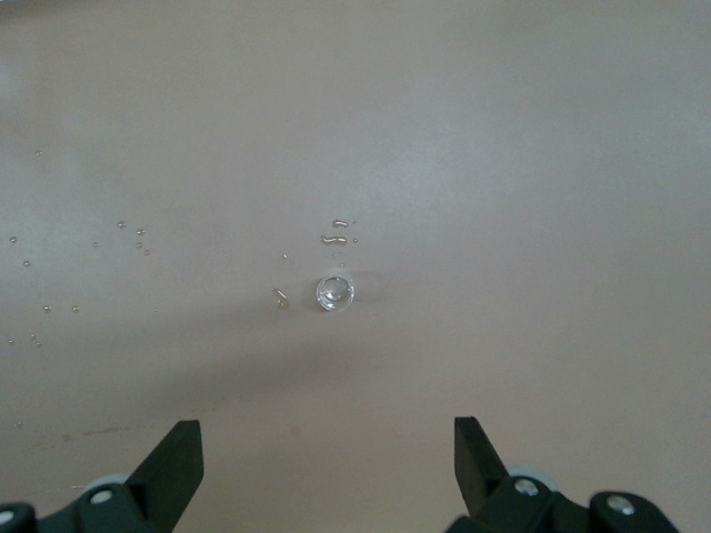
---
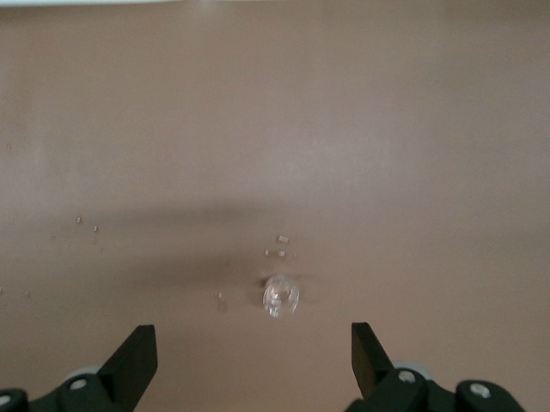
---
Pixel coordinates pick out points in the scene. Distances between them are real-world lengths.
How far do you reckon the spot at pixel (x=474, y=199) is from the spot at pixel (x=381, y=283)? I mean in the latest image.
Around 20.2 centimeters.
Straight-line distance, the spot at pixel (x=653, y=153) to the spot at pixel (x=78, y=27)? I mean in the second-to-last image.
84.9 centimeters or so.
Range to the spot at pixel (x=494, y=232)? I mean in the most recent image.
About 53.7 centimeters.
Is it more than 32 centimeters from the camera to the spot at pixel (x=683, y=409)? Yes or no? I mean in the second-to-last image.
Yes.
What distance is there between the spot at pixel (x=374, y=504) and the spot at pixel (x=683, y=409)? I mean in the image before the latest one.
About 51.0 centimeters.
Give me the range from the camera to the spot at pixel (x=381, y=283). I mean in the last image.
53.9 centimeters from the camera.
